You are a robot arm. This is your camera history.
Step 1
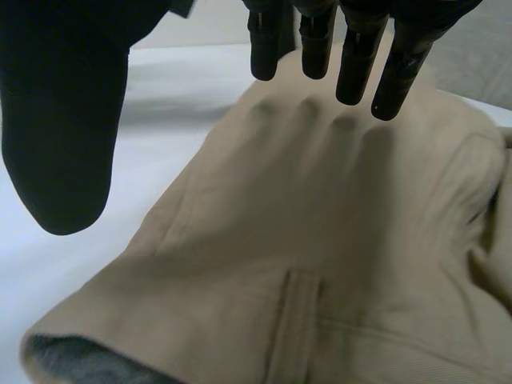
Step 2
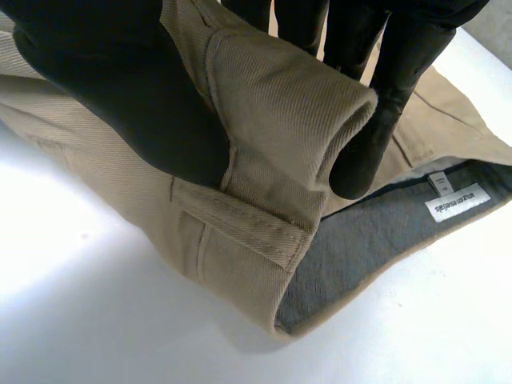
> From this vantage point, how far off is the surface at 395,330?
17.4 cm
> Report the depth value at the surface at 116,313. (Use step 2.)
13.8 cm
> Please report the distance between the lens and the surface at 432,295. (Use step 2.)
19.4 cm
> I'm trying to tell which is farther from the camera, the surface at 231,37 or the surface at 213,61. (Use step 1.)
the surface at 231,37
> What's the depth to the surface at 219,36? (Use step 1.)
77.7 cm
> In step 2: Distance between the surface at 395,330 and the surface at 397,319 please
0.7 cm
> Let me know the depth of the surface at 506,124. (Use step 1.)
51.6 cm
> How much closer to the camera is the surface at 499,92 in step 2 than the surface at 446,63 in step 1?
15.9 cm
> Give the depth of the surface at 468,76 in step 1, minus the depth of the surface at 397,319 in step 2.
43.7 cm
